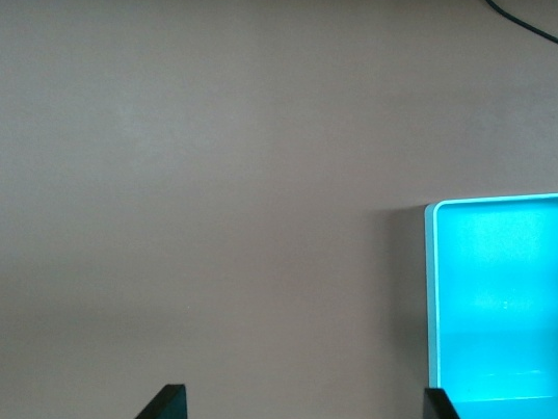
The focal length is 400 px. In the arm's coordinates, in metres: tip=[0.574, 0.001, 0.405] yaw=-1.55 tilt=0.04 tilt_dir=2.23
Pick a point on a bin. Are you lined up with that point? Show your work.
Bin: at (431, 309)
Going straight down, the gripper lands at: (334, 250)
Offset right in the image ≈ 0.127 m
Offset up in the image ≈ -0.072 m
Image right, in the arm's axes = (cos(yaw), sin(yaw)) = (cos(-1.55), sin(-1.55)) = (0.021, -1.000)
Image up, in the arm's axes = (-sin(yaw), cos(yaw)) = (1.000, 0.021)
Move = offset right * image right + offset up * image up = 0.127 * (0.021, -1.000) + (-0.072) * (1.000, 0.021) = (-0.069, -0.129) m
New position = tip + move = (0.574, 0.001) + (-0.069, -0.129) = (0.505, -0.128) m
Distance to move = sqrt((-0.069)^2 + (-0.129)^2) = 0.146 m
Lined up (within 0.02 m)? 0.146 >= 0.02, so no
